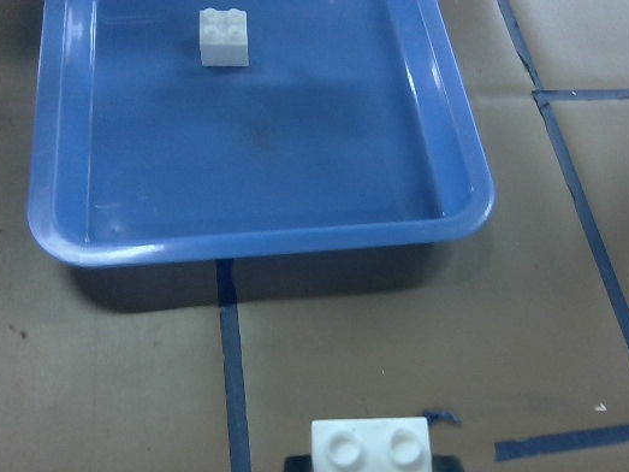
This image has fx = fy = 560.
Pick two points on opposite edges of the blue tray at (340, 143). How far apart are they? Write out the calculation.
Physical span ≈ 26.3 cm
Edge pixels: (35, 133), (476, 133)
Span in pixels = 476 − 35 = 441 px
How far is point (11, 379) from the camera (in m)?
0.290
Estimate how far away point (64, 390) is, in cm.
29.1
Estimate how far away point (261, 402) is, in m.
0.299
